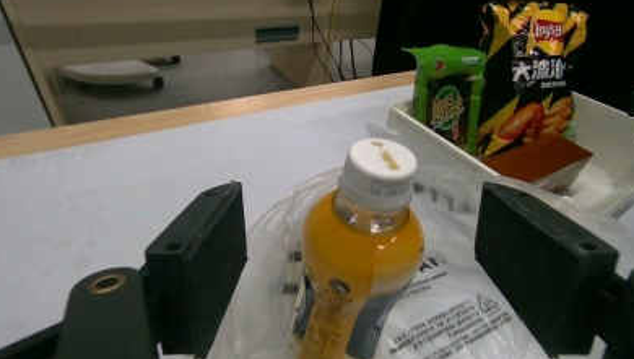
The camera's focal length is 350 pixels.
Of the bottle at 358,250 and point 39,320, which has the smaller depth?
The bottle at 358,250, I think.

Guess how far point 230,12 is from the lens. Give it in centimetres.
Approximately 140 centimetres.

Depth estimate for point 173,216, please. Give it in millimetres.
Somewhere near 330 millimetres.

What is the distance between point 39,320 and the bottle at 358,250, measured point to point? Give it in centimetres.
approx 24 centimetres

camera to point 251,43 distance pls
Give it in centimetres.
152 centimetres, roughly.

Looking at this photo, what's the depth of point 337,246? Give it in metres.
Point 337,246 sits about 0.15 metres away.

